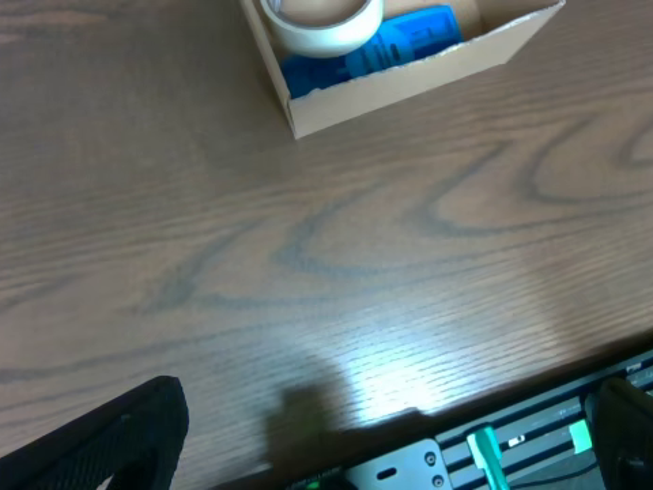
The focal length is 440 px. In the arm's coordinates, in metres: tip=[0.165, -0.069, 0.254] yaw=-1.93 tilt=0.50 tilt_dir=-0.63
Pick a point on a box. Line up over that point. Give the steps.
Box: pixel (493, 33)
Where the gripper would land: (335, 296)
Error right in the image ≈ 0.095 m
Error up in the image ≈ 0.177 m
Image right, in the arm's axes = (cos(yaw), sin(yaw)) = (cos(-1.93), sin(-1.93)) = (-0.352, -0.936)
Image up, in the arm's axes = (-sin(yaw), cos(yaw)) = (0.936, -0.352)
Move = error right · image right + error up · image up = 0.095 · (-0.352, -0.936) + 0.177 · (0.936, -0.352) = (0.132, -0.151) m
Target = tip + move = (0.165, -0.069) + (0.132, -0.151) = (0.297, -0.220) m
Length of the move = √(0.132² + (-0.151)²) = 0.201 m
Lined up to begin with (within 0.02 m)? 0.201 ≥ 0.02, so no
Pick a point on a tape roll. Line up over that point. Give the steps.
Tape roll: pixel (310, 41)
Where the gripper would land: (335, 296)
Error right in the image ≈ -0.021 m
Error up in the image ≈ 0.182 m
Image right, in the arm's axes = (cos(yaw), sin(yaw)) = (cos(-1.93), sin(-1.93)) = (-0.352, -0.936)
Image up, in the arm's axes = (-sin(yaw), cos(yaw)) = (0.936, -0.352)
Move = error right · image right + error up · image up = -0.021 · (-0.352, -0.936) + 0.182 · (0.936, -0.352) = (0.178, -0.044) m
Target = tip + move = (0.165, -0.069) + (0.178, -0.044) = (0.343, -0.113) m
Length of the move = √(0.178² + (-0.044)²) = 0.183 m
Lined up to begin with (within 0.02 m)? 0.183 ≥ 0.02, so no
